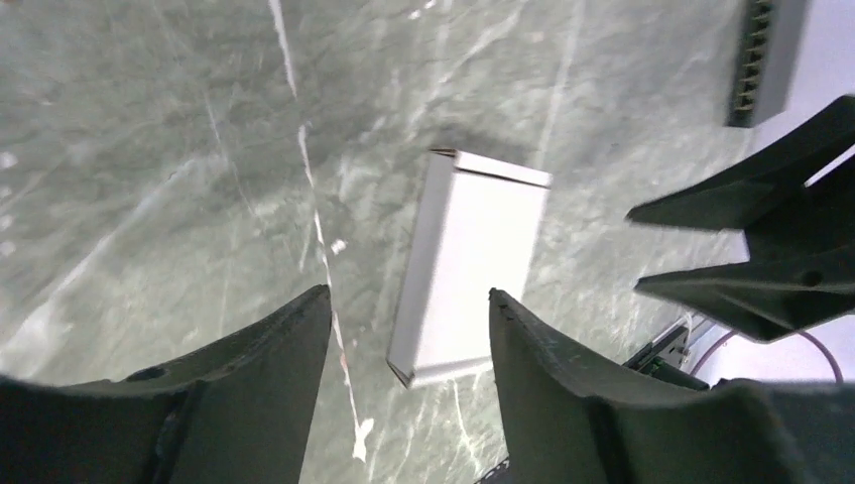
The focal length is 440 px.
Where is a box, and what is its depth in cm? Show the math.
Position in the image: (482, 204)
Endpoints: (441, 380), (493, 159)
Size in pixels = √((493 - 441)² + (380 - 159)²) = 227 px
Actual size ≈ 13.5 cm
Distance = focal length × actual size / size in pixels = 440 × 13.5 / 227 = 26.2 cm
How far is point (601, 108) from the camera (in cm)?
33.0
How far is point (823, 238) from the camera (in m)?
0.23
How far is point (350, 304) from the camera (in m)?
0.24
